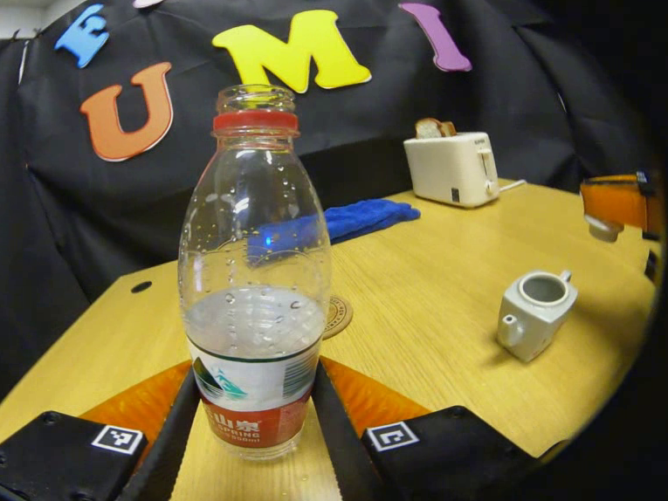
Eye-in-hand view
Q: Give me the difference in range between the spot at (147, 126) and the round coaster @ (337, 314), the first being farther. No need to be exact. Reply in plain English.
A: 0.20 m, approximately.
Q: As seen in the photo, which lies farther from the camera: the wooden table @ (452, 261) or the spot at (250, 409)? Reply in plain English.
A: Probably the wooden table @ (452, 261).
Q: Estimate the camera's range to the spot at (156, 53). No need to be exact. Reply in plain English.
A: The depth is 0.43 m.
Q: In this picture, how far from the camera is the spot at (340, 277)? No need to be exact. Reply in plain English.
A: 0.36 m, roughly.
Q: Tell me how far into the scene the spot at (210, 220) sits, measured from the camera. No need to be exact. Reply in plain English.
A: Somewhere near 0.08 m.
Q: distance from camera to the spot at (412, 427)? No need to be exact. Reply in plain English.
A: It's roughly 0.07 m from the lens.
